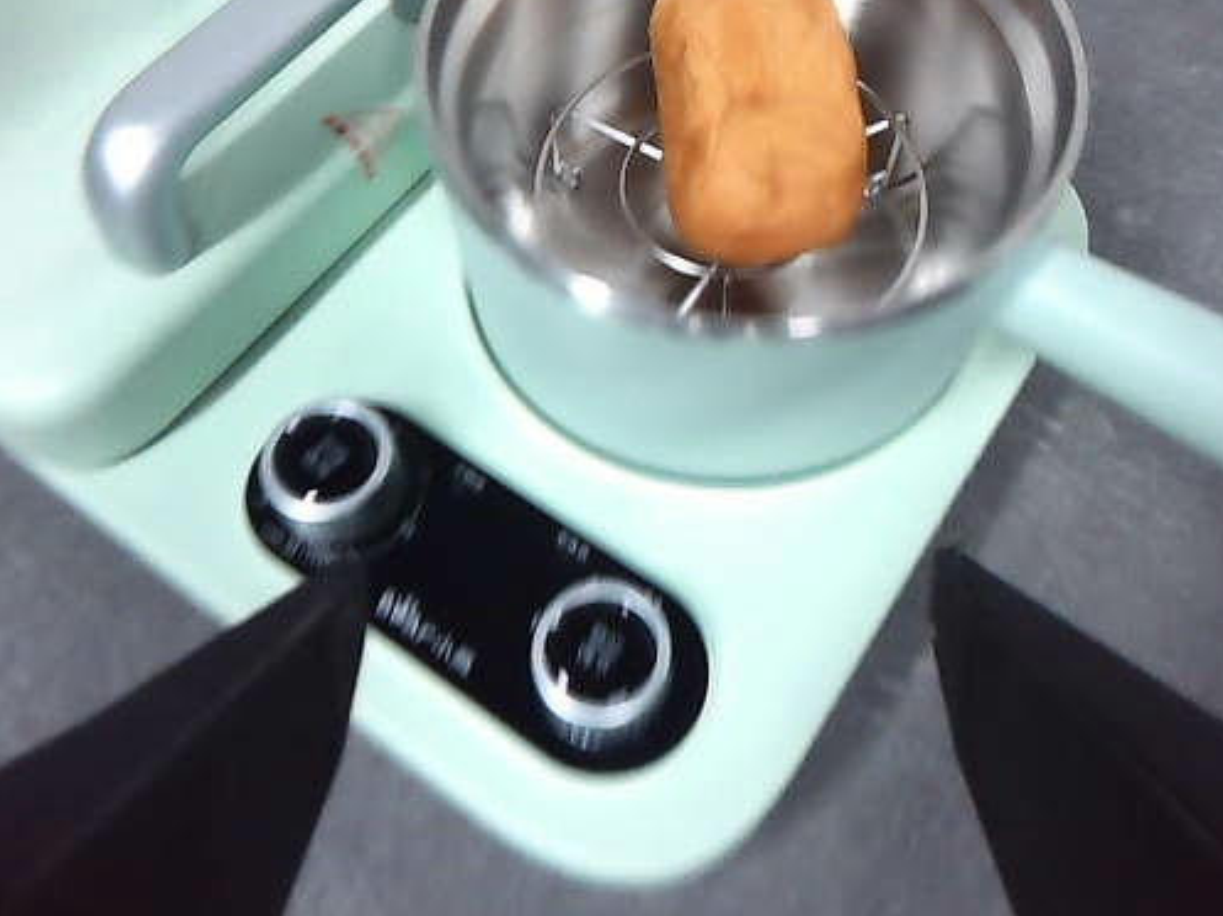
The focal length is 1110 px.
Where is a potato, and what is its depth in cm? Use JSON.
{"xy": [754, 62], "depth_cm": 26.3}
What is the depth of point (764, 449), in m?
0.276
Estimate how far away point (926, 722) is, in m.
0.321
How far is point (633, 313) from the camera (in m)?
0.229
